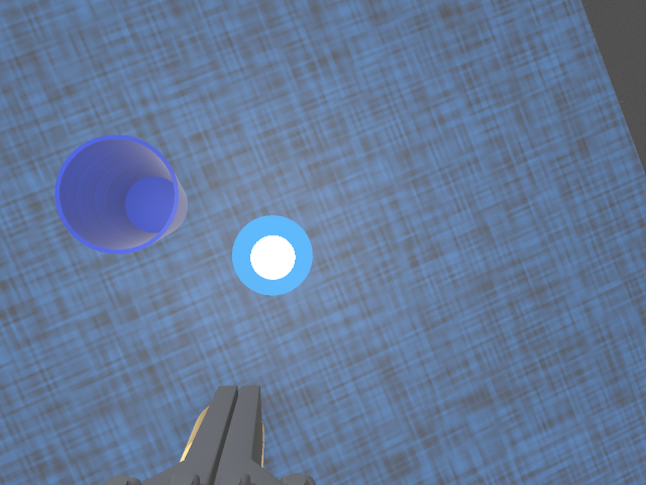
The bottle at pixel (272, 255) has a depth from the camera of 32 centimetres.
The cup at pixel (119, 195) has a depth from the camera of 41 centimetres.
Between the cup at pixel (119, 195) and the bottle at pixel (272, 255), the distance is 18 centimetres.
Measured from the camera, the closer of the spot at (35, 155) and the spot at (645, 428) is the spot at (35, 155).
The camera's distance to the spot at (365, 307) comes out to 45 centimetres.
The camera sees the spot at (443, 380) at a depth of 46 centimetres.
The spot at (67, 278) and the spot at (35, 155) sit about 11 centimetres from each other.
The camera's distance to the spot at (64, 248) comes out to 42 centimetres.
